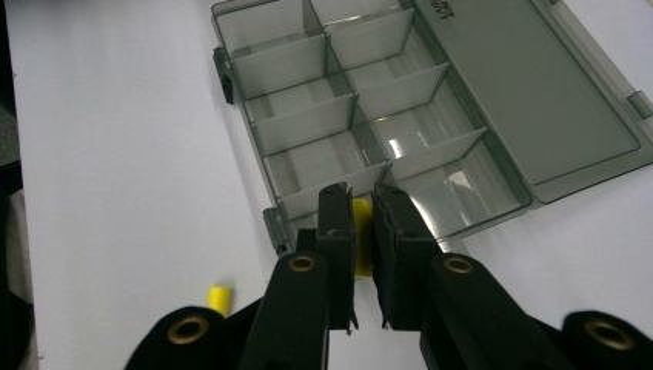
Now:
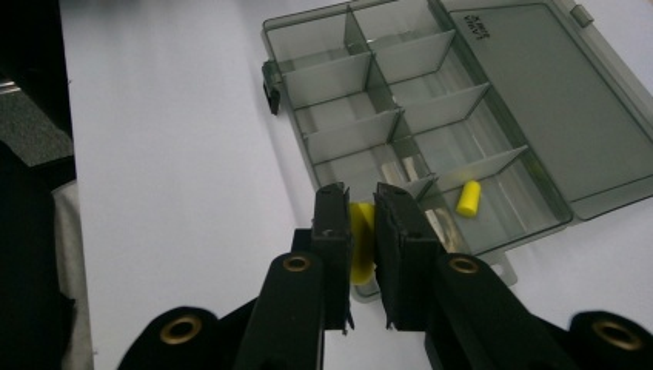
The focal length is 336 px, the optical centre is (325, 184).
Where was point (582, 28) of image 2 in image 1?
[552, 5]
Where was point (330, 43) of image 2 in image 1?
[290, 28]
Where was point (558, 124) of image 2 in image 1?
[525, 104]
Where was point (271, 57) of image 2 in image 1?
[221, 44]
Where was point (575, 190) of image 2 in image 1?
[537, 173]
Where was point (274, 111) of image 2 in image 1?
[230, 100]
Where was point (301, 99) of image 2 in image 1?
[257, 87]
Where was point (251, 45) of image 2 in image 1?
[206, 32]
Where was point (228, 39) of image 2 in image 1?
[184, 27]
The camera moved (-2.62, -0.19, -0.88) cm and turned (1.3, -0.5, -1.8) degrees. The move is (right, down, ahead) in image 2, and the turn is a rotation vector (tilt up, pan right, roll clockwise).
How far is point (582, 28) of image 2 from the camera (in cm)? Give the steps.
Same point in image 1: (552, 5)
Lens distortion: small
Corrected for the turn = (552, 5) rotated by (-1.3, 0.5, 1.8) degrees = (559, 21)
Shift in x = 559 - 582 = -23 px
Pixels from centre = 559 - 325 = 234 px
Depth = (focal length * move right - pixels from centre * move ahead) / shift = (336 * (-2.62) - 234 * (-0.88)) / (-23) = (-880.32 - (-205.92)) / (-23) = -674.4 / (-23) = 29.3 cm
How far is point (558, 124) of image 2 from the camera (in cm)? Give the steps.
Same point in image 1: (525, 104)
Lens distortion: small
Corrected for the turn = (525, 104) rotated by (-1.3, 0.5, 1.8) degrees = (530, 118)
Shift in x = 530 - 558 = -28 px
Pixels from centre = 530 - 325 = 205 px
Depth = (focal length * move right - pixels from centre * move ahead) / shift = (336 * (-2.62) - 205 * (-0.88)) / (-28) = (-880.32 - (-180.4)) / (-28) = -699.92 / (-28) = 25.0 cm
